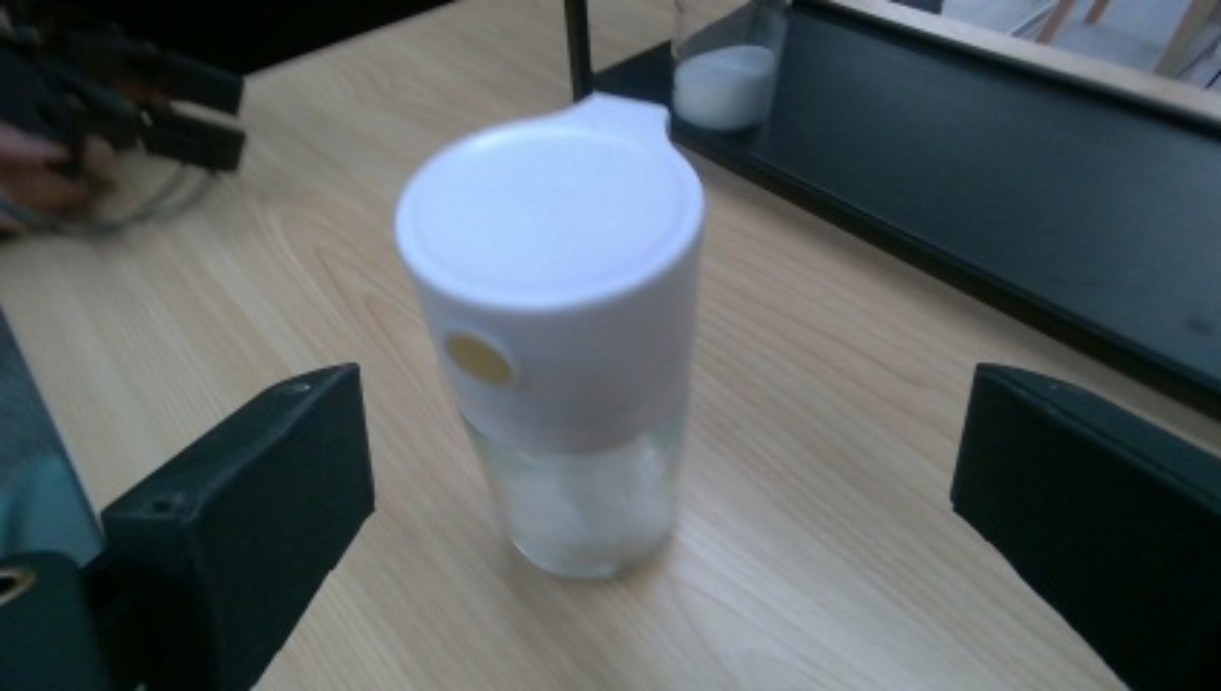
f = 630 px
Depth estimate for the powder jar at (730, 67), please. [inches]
12.8 in

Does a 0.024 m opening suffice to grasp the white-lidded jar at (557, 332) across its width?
nope

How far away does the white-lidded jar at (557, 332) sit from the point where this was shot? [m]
0.106 m

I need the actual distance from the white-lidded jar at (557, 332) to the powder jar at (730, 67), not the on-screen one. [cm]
27.2 cm

